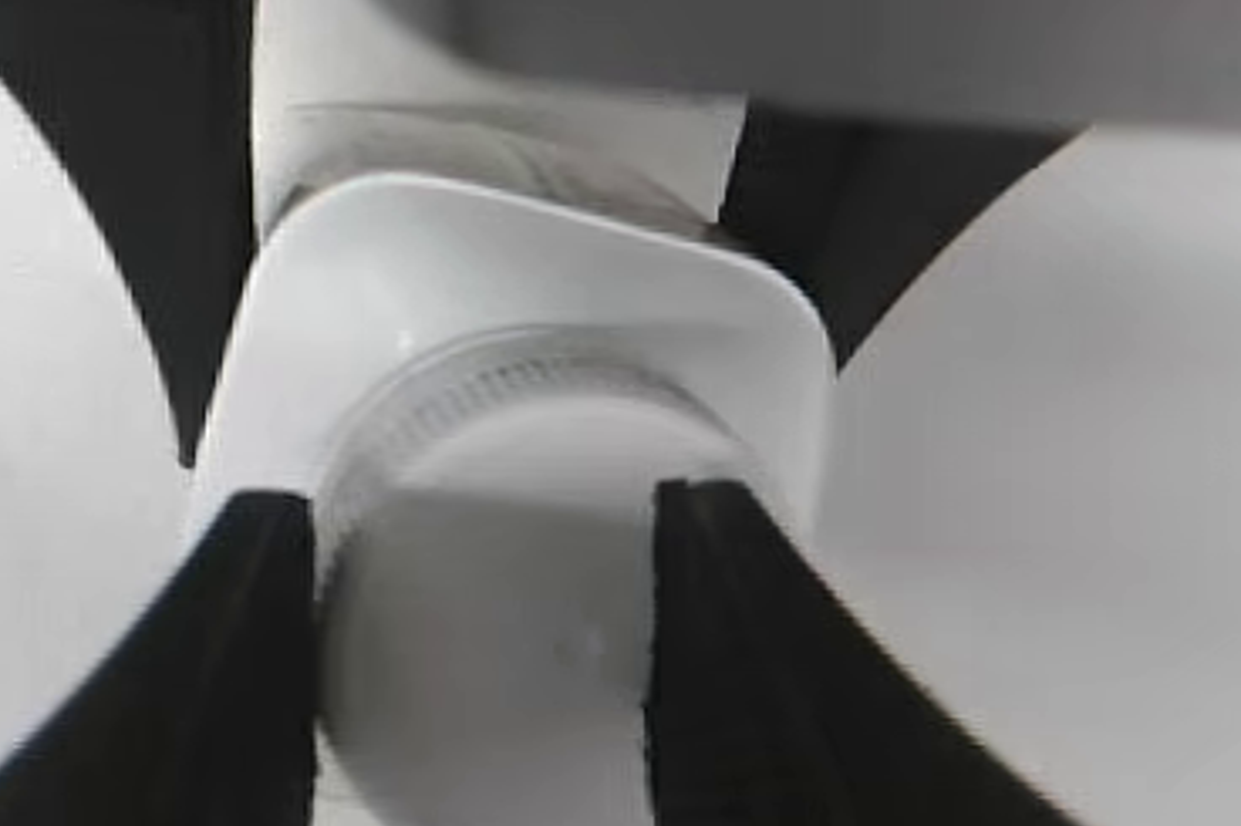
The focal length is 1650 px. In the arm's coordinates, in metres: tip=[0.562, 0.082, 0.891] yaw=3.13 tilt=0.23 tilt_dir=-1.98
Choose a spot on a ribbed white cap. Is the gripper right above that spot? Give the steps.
Ribbed white cap: pixel (483, 618)
Spot straight below the gripper: (490, 616)
Gap right in the picture ≈ -0.001 m
Gap up in the picture ≈ 0.003 m
Picture right, in the arm's axes = (cos(yaw), sin(yaw)) = (cos(3.13), sin(3.13)) = (-1.000, 0.012)
Picture up, in the arm's axes = (-sin(yaw), cos(yaw)) = (-0.012, -1.000)
Move = gap right × picture right + gap up × picture up = -0.001 × (-1.000, 0.012) + 0.003 × (-0.012, -1.000) = (0.001, -0.003) m
Target = tip + move = (0.562, 0.082) + (0.001, -0.003) = (0.563, 0.079) m
Length of the move = √(0.001² + (-0.003)²) = 0.003 m
Lined up (within 0.02 m)? 0.003 < 0.02, so yes
